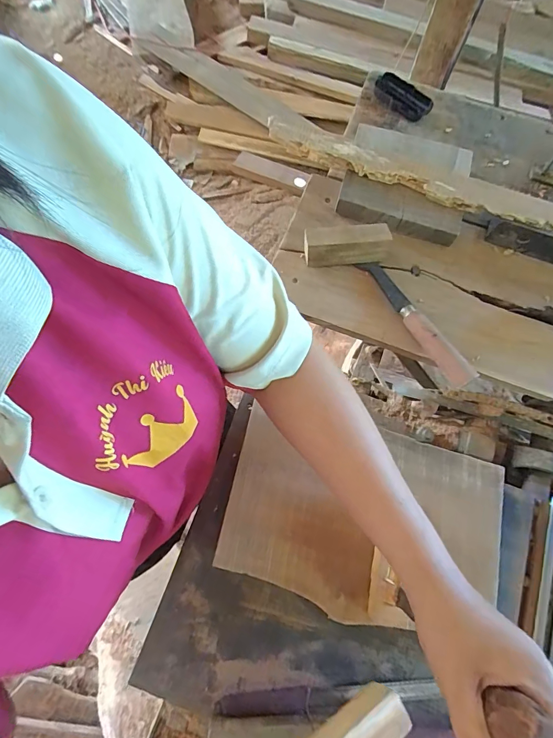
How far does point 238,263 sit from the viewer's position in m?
0.261

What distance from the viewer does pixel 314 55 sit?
1.910m

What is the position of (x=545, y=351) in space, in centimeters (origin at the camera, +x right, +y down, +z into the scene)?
(40.4, -2.6, 56.9)

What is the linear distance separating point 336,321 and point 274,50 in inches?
81.61

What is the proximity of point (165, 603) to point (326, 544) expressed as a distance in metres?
0.226

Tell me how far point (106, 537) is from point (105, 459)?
6.4 cm

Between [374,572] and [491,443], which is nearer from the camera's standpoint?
[374,572]

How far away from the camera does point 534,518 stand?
0.545 m

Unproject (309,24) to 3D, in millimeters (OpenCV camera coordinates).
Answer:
(182, -1880, 2073)

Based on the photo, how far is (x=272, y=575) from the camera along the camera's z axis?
1.581 feet

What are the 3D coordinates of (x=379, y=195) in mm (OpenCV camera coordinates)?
(168, -282, 618)

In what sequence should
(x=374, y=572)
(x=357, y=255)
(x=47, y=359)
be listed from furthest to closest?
(x=357, y=255) > (x=374, y=572) > (x=47, y=359)

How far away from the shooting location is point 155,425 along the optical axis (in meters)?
0.244

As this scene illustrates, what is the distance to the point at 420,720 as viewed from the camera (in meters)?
0.457

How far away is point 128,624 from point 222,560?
56.5 cm

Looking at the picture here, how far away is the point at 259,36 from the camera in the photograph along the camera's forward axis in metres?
1.961

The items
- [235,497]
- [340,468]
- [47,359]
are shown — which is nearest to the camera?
[47,359]

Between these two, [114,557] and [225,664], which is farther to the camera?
[225,664]

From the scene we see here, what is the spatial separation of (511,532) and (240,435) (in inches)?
16.14

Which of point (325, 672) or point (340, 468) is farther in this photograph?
point (325, 672)

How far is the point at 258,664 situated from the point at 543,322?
0.623 metres

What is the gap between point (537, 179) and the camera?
67.1cm

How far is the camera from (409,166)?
1.957 ft
